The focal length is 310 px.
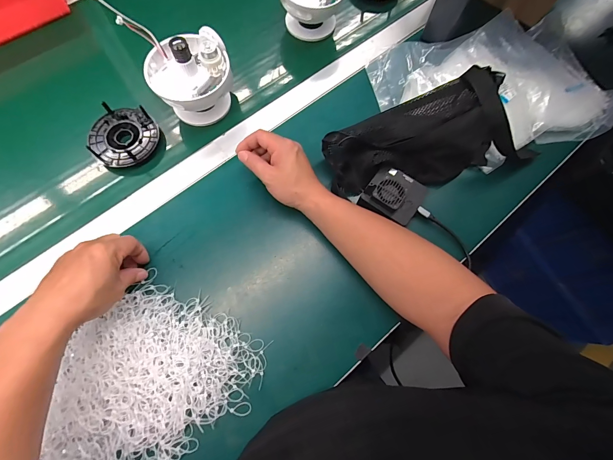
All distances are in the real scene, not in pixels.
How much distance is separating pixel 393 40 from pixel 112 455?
0.728m

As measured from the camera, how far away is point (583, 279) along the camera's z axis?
31.77 inches

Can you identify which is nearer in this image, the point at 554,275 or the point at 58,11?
the point at 58,11

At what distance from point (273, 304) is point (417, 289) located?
0.189m

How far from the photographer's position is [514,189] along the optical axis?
459 mm

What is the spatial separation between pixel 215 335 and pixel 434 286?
273 mm

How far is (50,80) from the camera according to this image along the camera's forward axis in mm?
636

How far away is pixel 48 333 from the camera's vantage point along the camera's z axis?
0.287 m

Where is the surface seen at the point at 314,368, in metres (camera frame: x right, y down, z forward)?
(0.010, 0.178, 0.397)

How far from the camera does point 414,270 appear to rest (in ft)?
1.146

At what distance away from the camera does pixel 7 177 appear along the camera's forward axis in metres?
0.687

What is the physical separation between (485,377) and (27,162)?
37.16 inches

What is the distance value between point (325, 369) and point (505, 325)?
0.215 m

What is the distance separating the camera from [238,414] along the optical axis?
375 mm

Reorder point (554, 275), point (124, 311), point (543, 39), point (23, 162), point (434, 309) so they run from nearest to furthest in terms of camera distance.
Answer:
point (434, 309) < point (124, 311) < point (543, 39) < point (23, 162) < point (554, 275)

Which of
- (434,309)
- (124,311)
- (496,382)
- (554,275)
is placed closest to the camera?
(496,382)

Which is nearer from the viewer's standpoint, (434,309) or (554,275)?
(434,309)

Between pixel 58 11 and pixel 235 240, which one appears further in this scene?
pixel 58 11

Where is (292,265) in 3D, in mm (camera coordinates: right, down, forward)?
(-20, 51, 435)

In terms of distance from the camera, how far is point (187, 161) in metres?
0.491

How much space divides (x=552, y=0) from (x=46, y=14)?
0.858 m

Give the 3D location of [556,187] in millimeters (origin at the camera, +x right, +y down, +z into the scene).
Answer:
(530, -91, 653)

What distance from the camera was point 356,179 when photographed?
1.467 ft
